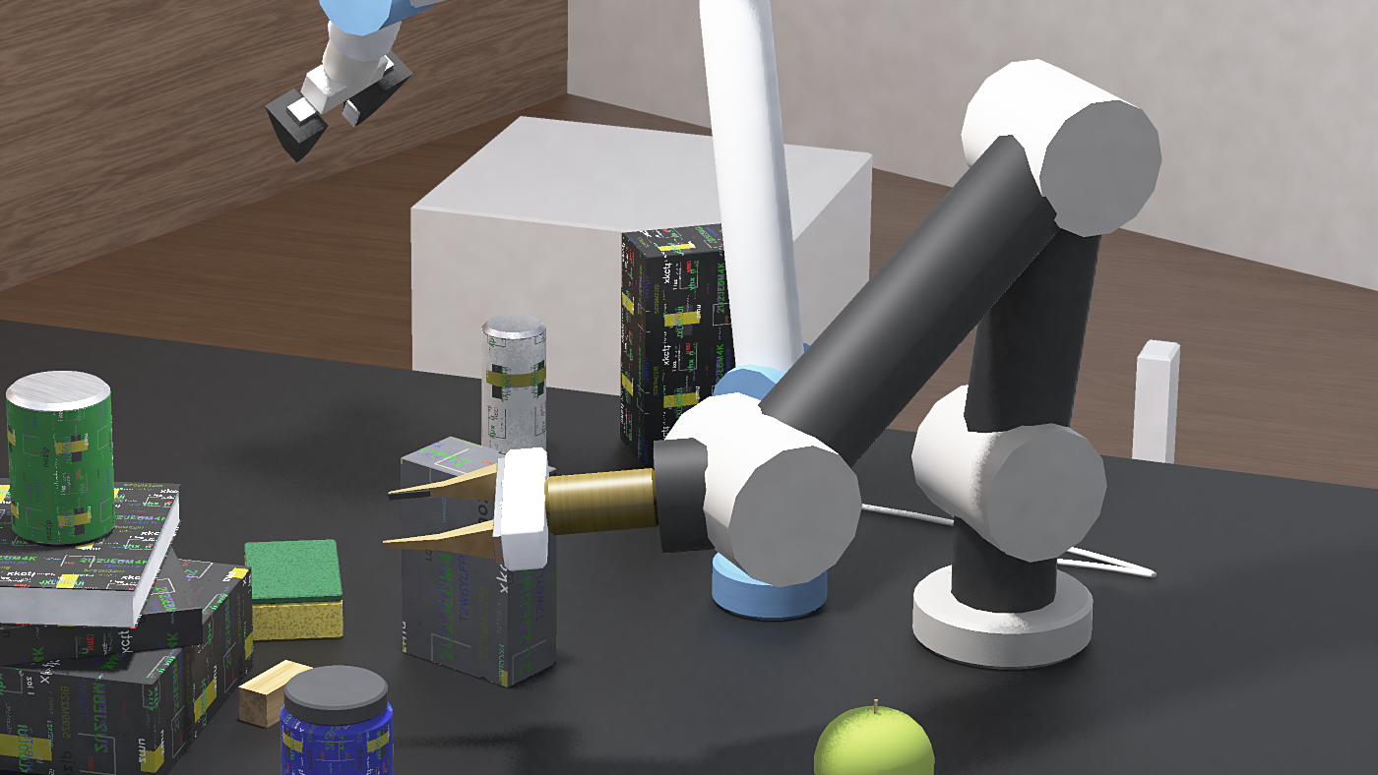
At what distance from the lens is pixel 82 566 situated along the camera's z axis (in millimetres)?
3098

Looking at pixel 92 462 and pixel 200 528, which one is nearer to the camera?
pixel 92 462

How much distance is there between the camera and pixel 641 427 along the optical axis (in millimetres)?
3664

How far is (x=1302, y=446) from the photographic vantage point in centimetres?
577.6

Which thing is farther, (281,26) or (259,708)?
(281,26)

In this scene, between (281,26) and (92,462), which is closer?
(92,462)

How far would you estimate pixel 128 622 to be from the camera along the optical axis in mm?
3070

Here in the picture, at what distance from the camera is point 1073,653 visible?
3.31 m

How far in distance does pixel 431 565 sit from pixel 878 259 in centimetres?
325.0

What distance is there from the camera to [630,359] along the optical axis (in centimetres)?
367.4

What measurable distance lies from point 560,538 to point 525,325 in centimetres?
19.1

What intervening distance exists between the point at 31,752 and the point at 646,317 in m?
0.75

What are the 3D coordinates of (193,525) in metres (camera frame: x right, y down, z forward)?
(-0.399, 0.111, 3.536)

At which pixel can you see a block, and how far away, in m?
(267,693), 3.172 m

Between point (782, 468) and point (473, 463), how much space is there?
328 millimetres

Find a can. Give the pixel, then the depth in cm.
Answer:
(514, 383), 359.0 cm

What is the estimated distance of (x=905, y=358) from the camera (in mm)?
3093

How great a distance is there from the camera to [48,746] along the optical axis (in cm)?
309.3

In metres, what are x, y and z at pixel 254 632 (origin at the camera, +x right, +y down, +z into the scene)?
(-0.329, 0.186, 3.319)
